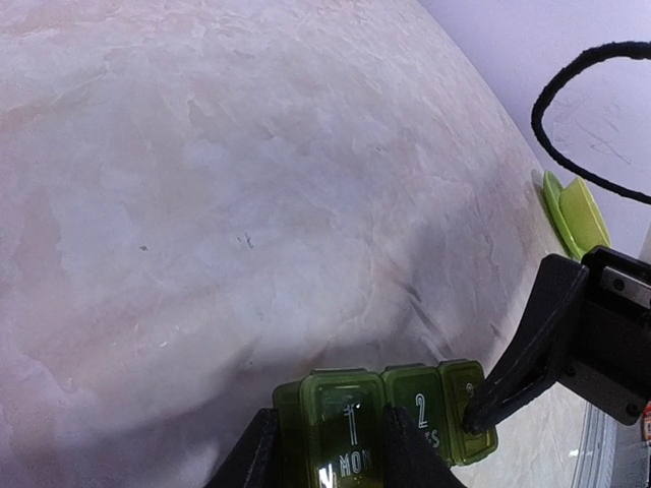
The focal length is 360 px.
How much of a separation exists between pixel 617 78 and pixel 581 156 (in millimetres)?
162

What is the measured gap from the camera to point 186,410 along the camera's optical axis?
0.286 feet

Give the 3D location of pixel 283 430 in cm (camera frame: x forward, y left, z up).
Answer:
(8.7, 1.2, -5.0)

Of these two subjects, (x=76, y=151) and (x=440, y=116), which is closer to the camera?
(x=76, y=151)

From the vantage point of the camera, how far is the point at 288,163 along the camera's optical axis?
0.495 feet

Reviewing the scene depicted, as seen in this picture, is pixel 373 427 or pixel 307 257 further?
pixel 307 257

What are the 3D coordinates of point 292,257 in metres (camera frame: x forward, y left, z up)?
(0.132, 0.013, -0.005)

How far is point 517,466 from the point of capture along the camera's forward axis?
166mm

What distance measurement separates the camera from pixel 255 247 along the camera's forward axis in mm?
124

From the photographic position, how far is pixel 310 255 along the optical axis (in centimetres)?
13.7

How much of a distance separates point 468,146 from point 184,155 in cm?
26.1

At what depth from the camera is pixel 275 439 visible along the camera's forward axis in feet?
0.26

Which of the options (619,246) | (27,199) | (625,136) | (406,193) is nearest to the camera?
(27,199)

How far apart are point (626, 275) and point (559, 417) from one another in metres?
0.18

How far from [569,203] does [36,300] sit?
51.8cm

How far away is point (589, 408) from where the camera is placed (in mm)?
278

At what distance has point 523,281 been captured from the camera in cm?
26.2

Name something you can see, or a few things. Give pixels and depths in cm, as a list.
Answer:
- green pill organiser (356, 417): 9.1 cm
